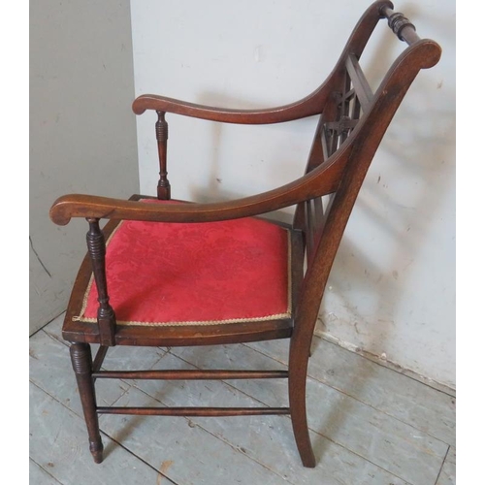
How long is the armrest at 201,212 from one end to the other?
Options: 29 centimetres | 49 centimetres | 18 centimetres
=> 49 centimetres
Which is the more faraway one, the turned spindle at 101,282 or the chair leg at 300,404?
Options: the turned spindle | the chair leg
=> the chair leg
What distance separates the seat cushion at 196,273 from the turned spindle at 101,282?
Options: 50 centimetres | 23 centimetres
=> 23 centimetres
